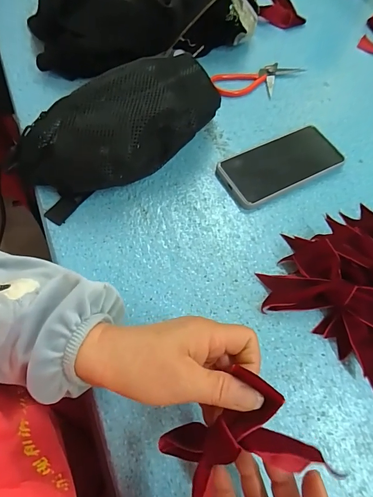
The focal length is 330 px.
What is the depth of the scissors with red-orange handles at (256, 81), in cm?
52.3
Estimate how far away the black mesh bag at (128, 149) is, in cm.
40.1
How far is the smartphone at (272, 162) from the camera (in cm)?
44.0
